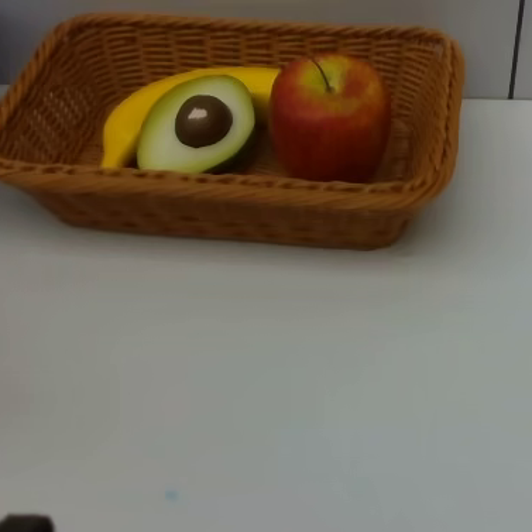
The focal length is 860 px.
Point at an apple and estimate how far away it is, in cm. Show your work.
Pixel: (329, 120)
Edges: (270, 117), (391, 117)
Span in pixels = 391 − 270 = 121 px
Physical span ≈ 7.9 cm
Distance from the camera = focal length × physical span / span in pixels = 860 × 7.9 / 121 = 56.1 cm
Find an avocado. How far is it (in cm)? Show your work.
Pixel: (201, 124)
Edges: (143, 124), (254, 124)
Span in pixels = 254 − 143 = 111 px
Physical span ≈ 7.5 cm
Distance from the camera = focal length × physical span / span in pixels = 860 × 7.5 / 111 = 58.1 cm
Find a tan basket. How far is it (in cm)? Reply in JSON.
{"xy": [37, 143], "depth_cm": 58.8}
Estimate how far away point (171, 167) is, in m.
0.57
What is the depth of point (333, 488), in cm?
45.0
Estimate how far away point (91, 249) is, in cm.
56.8
